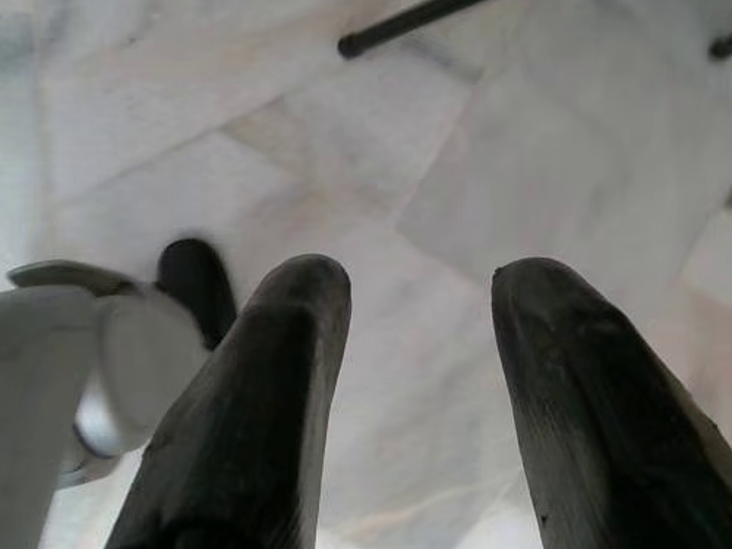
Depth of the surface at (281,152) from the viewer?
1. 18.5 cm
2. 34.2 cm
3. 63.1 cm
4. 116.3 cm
3
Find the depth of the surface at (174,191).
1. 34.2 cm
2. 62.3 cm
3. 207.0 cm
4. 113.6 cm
2
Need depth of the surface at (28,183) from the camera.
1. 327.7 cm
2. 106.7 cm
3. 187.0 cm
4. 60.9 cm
4
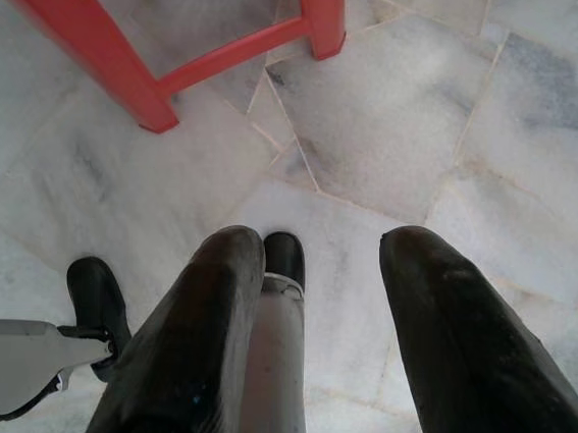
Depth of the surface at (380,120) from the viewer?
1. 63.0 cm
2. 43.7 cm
1
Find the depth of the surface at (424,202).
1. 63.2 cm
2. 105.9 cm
1
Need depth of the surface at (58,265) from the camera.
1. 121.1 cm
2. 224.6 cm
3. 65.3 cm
3
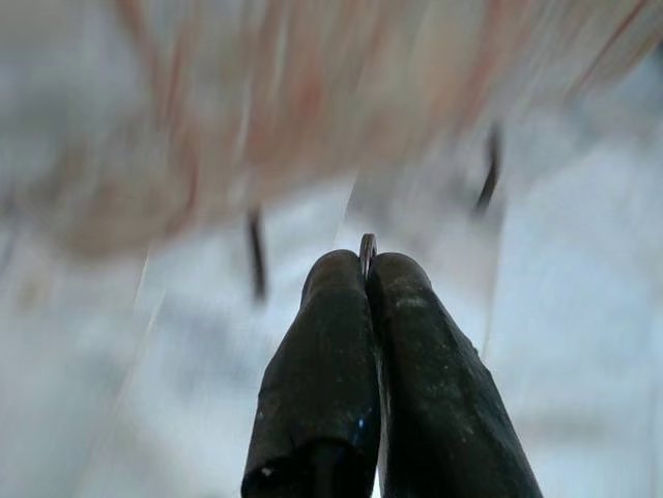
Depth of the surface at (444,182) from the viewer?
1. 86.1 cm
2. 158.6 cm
1
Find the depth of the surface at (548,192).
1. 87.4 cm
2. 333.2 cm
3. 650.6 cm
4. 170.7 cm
1
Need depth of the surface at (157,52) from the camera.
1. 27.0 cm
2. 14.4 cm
1
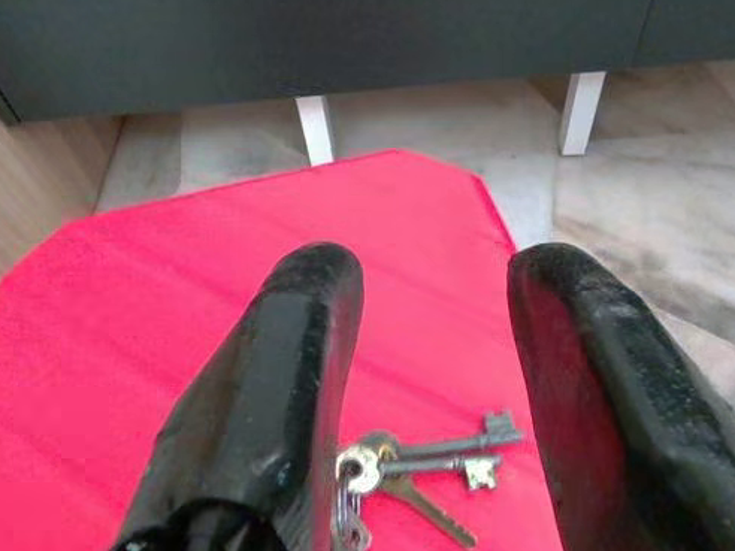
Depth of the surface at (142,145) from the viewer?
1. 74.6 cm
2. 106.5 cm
2
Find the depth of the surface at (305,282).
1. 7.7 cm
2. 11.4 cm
1
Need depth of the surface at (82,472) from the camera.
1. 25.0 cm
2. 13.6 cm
1
